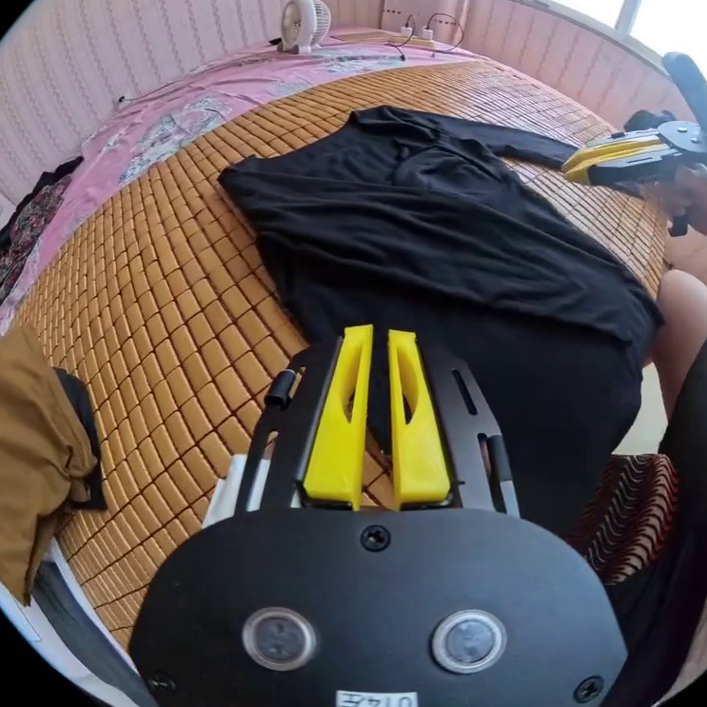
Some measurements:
Q1. Looking at this photo, what's the depth of the point at (557, 268)?
Options: 221 mm | 158 mm
A1. 221 mm

Q2. Looking at this photo, what's the depth of the point at (467, 171)?
Options: 778 mm | 446 mm | 1357 mm | 256 mm
A2. 256 mm

Q3. Looking at this photo, what's the depth of the point at (544, 242)?
Options: 231 mm | 891 mm | 118 mm | 454 mm
A3. 231 mm

Q4. Looking at this photo, what's the depth of the point at (260, 306)?
Options: 238 mm | 394 mm
A4. 238 mm

Q5. Looking at this photo, what's the depth of the point at (528, 332)?
Options: 40 mm | 119 mm | 69 mm | 206 mm
A5. 206 mm

Q6. Looking at this photo, what's the depth of the point at (301, 163)?
Options: 1180 mm | 148 mm | 590 mm | 295 mm
A6. 295 mm

Q7. Depth of the point at (611, 268) from the viewer?
Options: 47 mm | 216 mm | 100 mm
A7. 216 mm

Q8. What distance is there between the point at (544, 242) and the point at (611, 268)?
Options: 105 mm | 158 mm | 69 mm
A8. 105 mm

